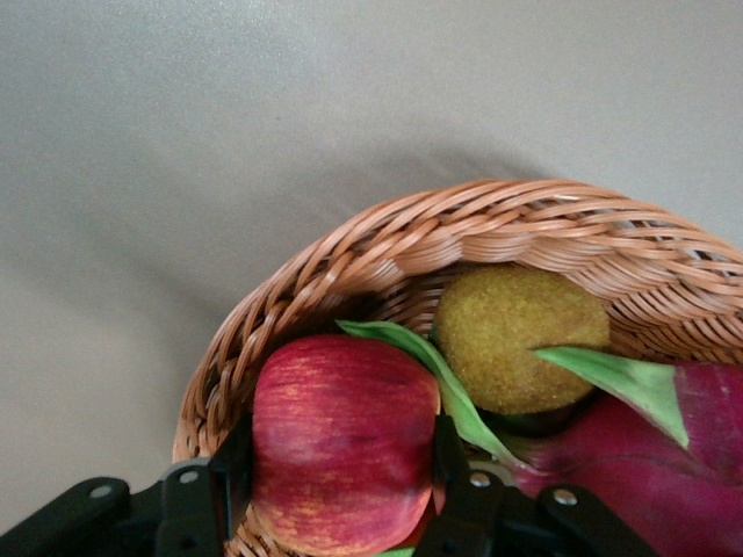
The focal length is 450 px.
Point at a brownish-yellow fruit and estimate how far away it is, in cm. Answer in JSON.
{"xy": [517, 337], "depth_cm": 15.5}
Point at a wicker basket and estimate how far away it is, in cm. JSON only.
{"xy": [348, 248], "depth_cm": 14.5}
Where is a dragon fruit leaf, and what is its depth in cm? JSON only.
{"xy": [452, 390], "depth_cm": 15.9}
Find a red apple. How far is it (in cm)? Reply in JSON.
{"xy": [343, 441], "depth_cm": 12.9}
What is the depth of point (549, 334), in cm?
15.5
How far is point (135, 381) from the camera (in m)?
0.226
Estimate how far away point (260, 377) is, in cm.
14.6
